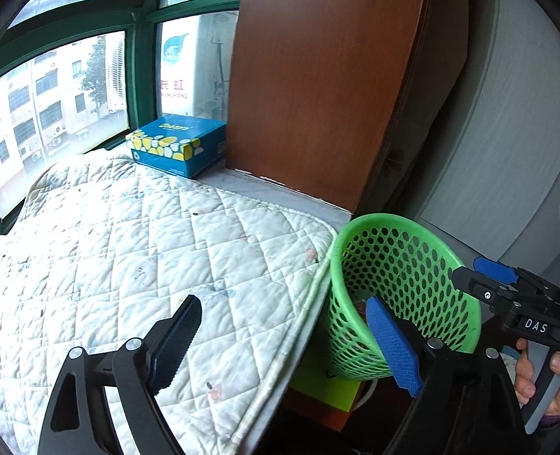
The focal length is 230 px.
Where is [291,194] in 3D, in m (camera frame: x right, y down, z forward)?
(0.024, -0.066, 0.461)

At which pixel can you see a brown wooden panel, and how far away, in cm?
[320,86], 31.7 cm

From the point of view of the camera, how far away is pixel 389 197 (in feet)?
2.354

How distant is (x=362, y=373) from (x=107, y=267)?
42.3 centimetres

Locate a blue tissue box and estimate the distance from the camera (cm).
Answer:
(179, 146), 39.5 cm

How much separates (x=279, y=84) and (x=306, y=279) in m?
0.321

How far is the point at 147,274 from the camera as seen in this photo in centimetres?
28.1

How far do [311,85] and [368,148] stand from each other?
0.465 feet

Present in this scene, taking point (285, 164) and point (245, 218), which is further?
point (285, 164)

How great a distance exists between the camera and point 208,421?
6.40 inches

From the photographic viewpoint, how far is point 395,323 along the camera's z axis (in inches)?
3.20

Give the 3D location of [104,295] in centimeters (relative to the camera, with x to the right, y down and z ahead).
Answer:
(-24.9, 9.3, 24.4)

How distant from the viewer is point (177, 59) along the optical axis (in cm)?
70.1

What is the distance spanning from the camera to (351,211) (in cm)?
43.9

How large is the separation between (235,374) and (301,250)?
0.650ft

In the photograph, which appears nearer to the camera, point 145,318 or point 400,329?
point 400,329

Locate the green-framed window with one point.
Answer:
[141,75]

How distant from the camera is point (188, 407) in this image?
17.2cm

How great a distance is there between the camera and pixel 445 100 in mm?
436

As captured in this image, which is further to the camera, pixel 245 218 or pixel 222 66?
pixel 222 66
